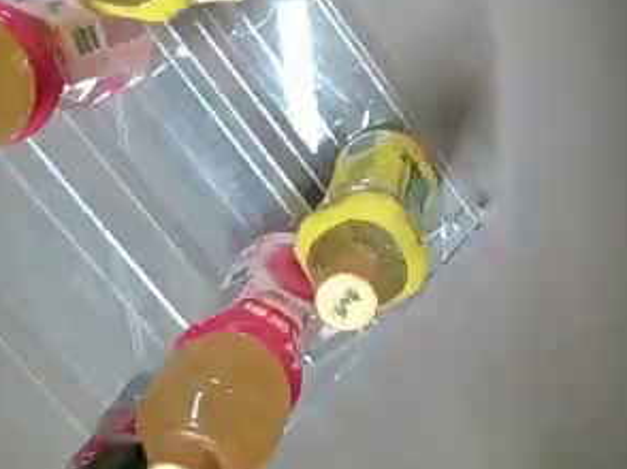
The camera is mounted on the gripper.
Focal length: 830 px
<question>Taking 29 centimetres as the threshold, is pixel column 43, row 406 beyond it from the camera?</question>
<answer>yes</answer>
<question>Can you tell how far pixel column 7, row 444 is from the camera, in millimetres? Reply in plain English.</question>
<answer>Looking through the camera, pixel column 7, row 444 is about 724 millimetres away.</answer>
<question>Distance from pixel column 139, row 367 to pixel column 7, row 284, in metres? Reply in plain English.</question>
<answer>The 3D distance between pixel column 7, row 284 and pixel column 139, row 367 comes to 0.117 metres.</answer>
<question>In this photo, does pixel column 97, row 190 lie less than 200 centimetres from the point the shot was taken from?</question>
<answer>yes</answer>
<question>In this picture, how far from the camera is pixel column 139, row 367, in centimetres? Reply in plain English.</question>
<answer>Along the camera's viewing axis, pixel column 139, row 367 is 67.7 centimetres out.</answer>
